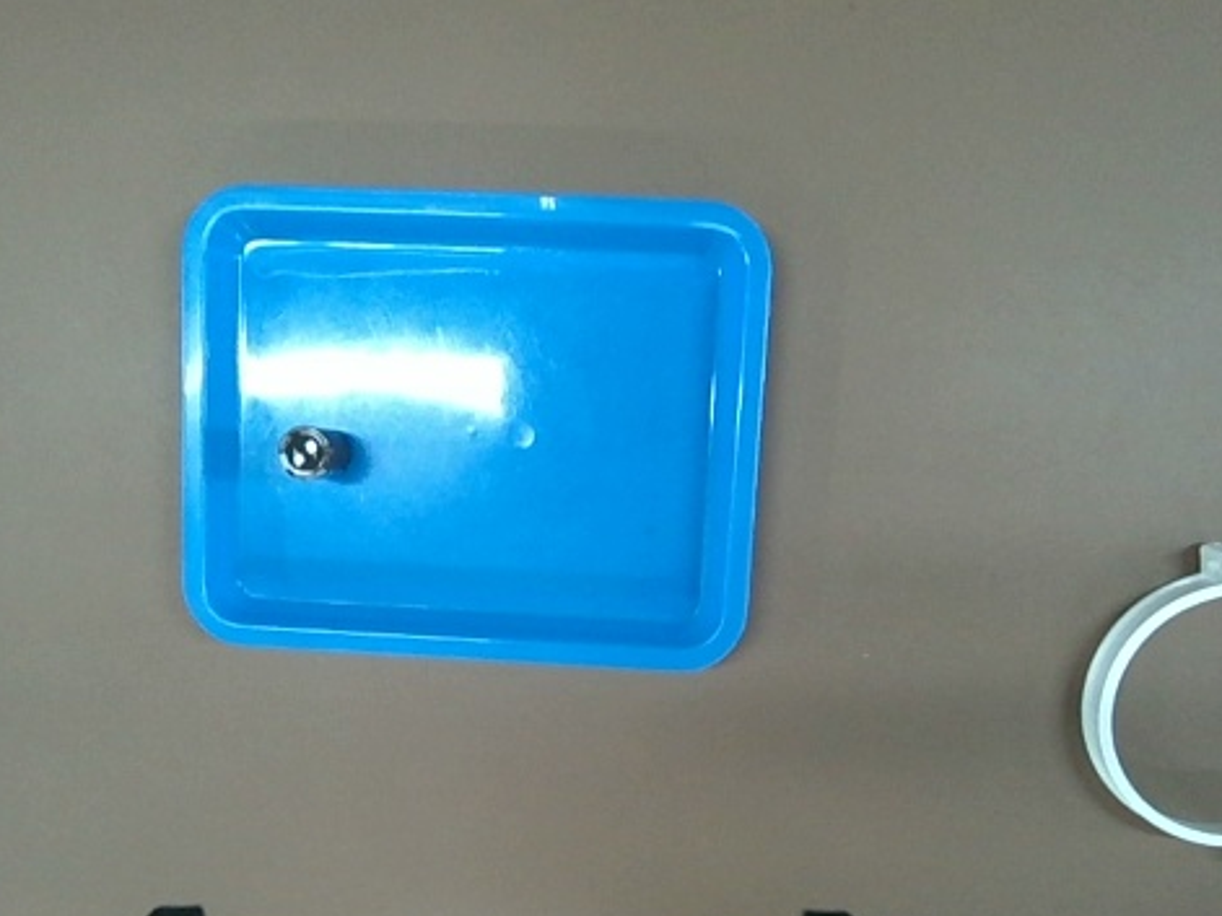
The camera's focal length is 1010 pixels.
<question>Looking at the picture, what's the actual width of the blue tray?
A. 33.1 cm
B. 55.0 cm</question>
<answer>A. 33.1 cm</answer>
